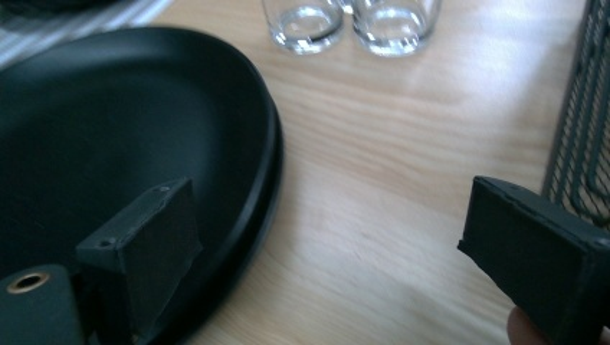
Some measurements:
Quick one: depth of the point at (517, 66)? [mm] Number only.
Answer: 195
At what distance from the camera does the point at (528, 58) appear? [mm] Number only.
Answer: 198
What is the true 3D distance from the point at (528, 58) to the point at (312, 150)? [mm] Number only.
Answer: 152
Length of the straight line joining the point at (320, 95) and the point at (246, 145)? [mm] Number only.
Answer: 76
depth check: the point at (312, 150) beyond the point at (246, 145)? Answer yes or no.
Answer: yes
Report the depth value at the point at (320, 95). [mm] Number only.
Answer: 204
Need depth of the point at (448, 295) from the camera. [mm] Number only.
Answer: 129
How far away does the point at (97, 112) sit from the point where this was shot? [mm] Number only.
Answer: 198
